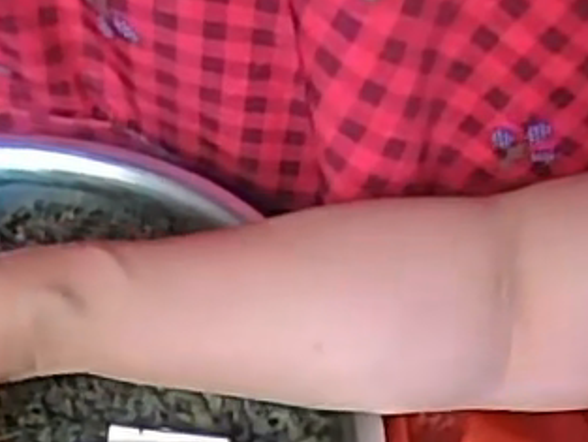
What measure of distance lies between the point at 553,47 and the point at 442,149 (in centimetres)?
7.3

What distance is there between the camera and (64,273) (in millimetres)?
383

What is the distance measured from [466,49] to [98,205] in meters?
0.192

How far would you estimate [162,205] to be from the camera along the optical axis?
0.528 m

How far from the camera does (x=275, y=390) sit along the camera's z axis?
424 mm

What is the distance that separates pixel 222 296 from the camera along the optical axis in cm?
40.2

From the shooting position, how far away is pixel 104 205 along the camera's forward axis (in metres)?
0.537

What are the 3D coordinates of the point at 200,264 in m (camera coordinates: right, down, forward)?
(-0.034, 0.016, 0.404)

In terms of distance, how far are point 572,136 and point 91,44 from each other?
230mm

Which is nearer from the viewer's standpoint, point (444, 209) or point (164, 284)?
point (164, 284)

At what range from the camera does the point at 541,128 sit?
0.482 m

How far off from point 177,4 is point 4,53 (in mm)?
95

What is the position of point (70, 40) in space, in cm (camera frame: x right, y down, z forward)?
(-10.6, -8.5, 54.5)

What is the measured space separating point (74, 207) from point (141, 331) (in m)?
0.161

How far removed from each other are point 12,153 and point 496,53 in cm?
23.3

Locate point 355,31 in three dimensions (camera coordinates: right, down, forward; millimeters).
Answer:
(23, -70, 422)

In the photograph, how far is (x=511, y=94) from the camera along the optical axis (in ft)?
1.532

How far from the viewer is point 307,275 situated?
0.413 metres

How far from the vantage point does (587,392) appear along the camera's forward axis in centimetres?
43.0
